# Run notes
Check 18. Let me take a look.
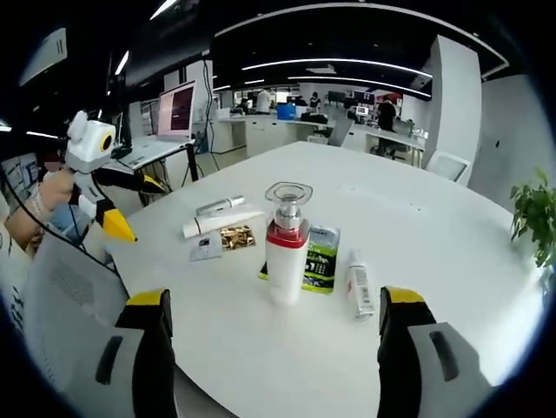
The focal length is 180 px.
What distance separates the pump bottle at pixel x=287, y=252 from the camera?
Approximately 17 cm
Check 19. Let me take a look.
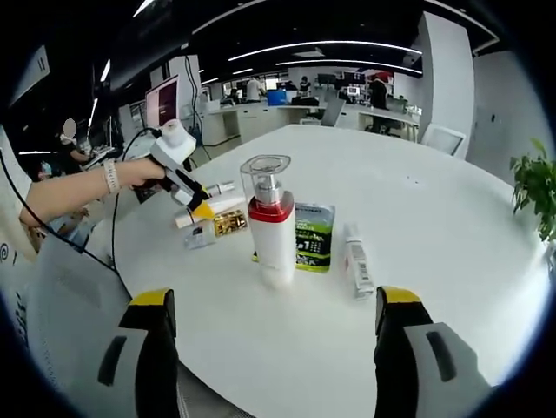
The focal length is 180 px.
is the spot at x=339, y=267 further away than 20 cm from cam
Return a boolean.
True
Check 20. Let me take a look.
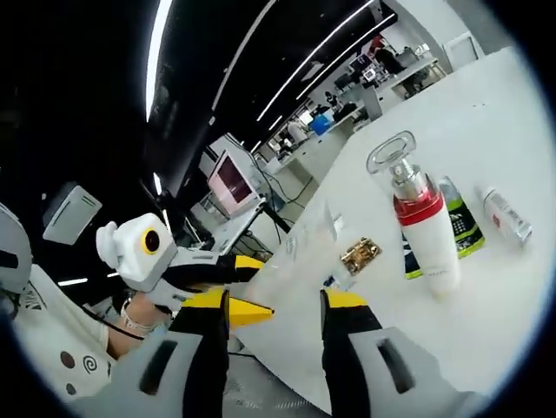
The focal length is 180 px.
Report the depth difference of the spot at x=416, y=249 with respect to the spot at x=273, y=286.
Approximately -31 cm
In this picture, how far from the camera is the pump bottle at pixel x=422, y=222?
Approximately 9 cm
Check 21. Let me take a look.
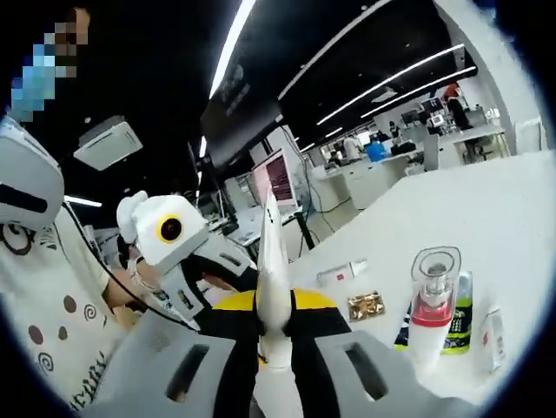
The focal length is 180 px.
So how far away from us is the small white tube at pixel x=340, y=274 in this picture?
Approximately 37 cm
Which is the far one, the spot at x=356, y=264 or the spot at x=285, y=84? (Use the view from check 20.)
The spot at x=285, y=84
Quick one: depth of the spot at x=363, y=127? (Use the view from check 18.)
Approximately 246 cm
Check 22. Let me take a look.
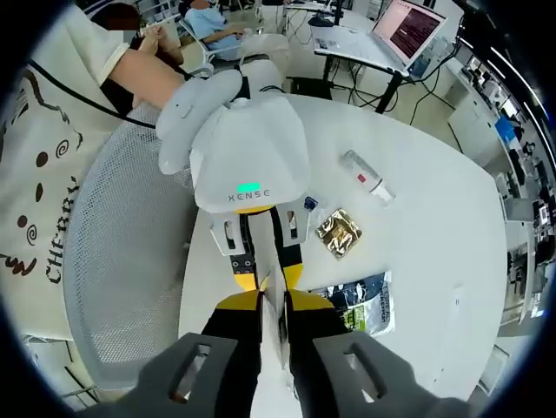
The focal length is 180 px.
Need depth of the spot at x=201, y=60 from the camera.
Approximately 89 cm
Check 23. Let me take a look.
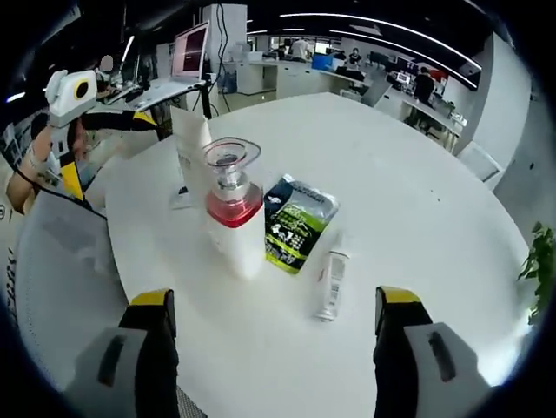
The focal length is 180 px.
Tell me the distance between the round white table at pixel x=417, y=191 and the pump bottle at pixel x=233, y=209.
Approximately 44 cm
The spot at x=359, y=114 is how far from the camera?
Approximately 68 cm
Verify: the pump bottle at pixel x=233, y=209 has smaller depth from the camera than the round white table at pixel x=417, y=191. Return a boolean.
True
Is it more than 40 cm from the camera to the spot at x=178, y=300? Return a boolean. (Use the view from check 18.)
False
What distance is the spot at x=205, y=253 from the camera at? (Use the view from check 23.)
Approximately 24 cm
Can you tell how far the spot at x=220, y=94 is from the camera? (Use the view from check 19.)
Approximately 460 cm
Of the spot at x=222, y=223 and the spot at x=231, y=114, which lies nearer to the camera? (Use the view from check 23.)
The spot at x=222, y=223
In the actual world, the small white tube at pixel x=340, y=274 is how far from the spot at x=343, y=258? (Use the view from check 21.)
Approximately 10 cm
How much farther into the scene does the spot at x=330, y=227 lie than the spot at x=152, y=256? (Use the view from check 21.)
Approximately 278 cm
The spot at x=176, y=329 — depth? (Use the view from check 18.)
Approximately 19 cm
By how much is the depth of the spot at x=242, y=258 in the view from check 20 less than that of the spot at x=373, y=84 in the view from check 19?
272 cm
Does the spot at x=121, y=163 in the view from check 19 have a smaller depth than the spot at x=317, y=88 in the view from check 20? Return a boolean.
True
